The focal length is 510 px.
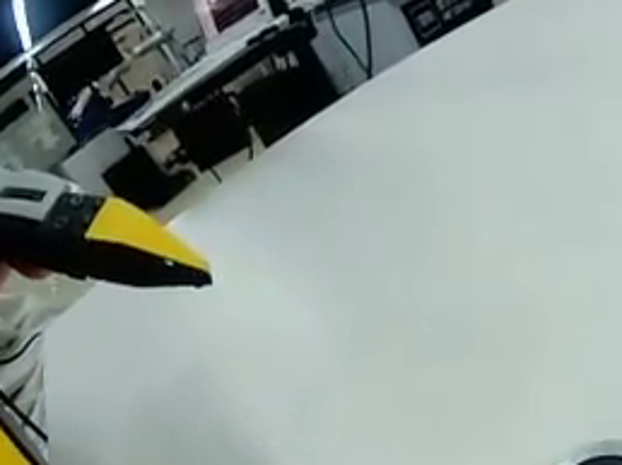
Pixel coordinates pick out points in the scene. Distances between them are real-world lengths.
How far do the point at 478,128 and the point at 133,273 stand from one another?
273 mm

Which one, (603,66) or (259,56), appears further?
(259,56)

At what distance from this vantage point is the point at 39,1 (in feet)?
13.20

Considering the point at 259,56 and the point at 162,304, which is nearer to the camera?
the point at 162,304

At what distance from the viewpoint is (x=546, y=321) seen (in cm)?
18.0

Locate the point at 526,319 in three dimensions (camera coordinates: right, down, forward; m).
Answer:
(0.085, 0.032, 0.186)

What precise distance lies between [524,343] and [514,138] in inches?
7.21

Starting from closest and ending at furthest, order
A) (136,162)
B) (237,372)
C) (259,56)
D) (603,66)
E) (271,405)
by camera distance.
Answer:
(271,405) < (237,372) < (603,66) < (259,56) < (136,162)

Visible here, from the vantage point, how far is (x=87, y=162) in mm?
3541

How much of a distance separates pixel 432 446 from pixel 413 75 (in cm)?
47.4

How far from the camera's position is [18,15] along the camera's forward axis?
394.9 cm

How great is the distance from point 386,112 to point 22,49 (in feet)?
16.92

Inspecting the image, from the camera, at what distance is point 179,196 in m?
3.67

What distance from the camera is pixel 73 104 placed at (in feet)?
11.34

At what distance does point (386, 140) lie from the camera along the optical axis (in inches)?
16.52

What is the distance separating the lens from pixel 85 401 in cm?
30.8

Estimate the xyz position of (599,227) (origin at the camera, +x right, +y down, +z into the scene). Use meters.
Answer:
(0.131, -0.007, 0.207)

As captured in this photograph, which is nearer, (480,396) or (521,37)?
(480,396)

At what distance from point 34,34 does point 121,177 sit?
2.18 m

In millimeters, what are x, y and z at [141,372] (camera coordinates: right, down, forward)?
(-108, 86, 301)

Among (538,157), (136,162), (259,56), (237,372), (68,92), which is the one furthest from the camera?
(136,162)

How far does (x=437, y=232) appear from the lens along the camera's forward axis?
0.27m

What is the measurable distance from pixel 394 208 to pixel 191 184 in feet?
11.84
